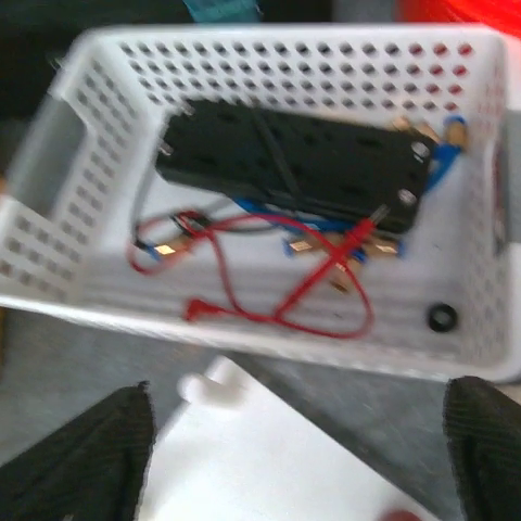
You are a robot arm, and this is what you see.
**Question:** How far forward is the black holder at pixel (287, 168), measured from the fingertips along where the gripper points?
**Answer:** Approx. 210mm

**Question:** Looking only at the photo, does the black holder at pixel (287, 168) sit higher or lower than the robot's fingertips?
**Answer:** Higher

